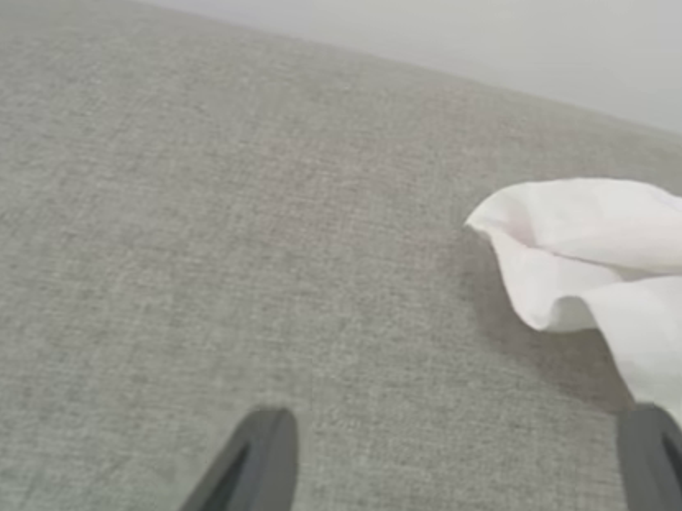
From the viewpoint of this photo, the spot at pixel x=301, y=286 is 22 cm away.
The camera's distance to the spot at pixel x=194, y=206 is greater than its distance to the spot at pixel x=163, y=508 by 8 cm.
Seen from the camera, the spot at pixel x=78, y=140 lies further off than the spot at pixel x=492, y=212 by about 5 cm.
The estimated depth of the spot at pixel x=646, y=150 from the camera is 33 cm.
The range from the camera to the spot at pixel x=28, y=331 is 19 cm.
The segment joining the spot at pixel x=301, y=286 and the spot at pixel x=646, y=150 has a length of 18 cm.
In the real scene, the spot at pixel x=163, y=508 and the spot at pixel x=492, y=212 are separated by 11 cm, point to point.
